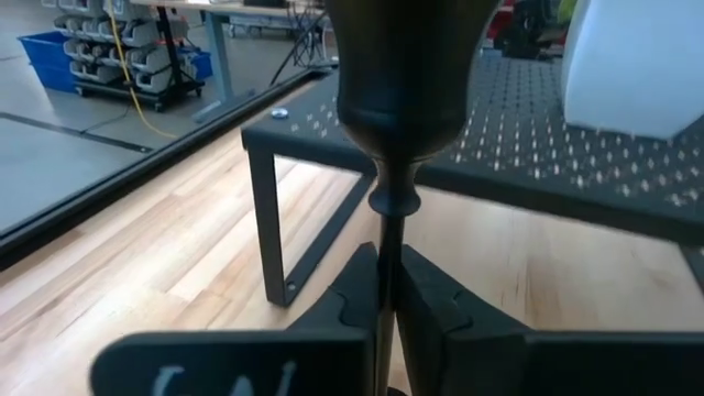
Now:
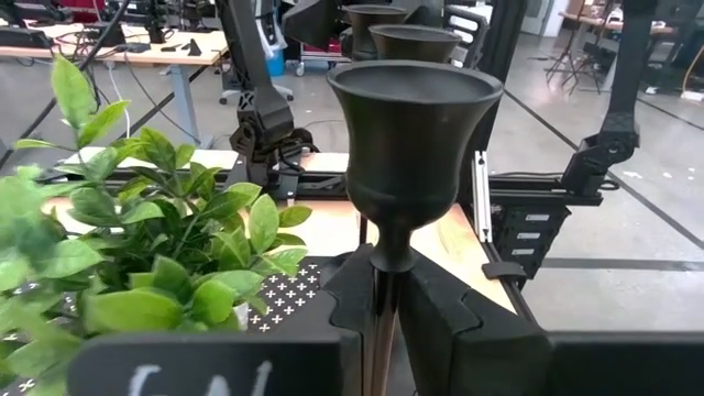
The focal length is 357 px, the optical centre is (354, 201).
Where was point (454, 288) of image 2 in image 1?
on the gripper
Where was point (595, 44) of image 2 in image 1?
out of view
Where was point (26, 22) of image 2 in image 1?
out of view
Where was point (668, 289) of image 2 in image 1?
out of view
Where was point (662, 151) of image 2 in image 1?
out of view
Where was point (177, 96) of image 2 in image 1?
hidden
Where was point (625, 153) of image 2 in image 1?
out of view
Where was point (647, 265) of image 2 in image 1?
out of view
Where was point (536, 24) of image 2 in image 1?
out of view
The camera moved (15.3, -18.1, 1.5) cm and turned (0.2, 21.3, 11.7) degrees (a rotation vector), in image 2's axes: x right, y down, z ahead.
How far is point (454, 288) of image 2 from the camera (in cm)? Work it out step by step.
Same point in image 1: it moves with the camera, so can't triangulate
Depth ≈ 7.4 cm
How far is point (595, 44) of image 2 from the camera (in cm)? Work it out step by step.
Same point in image 1: out of view, so can't triangulate
Depth ≈ 453.3 cm
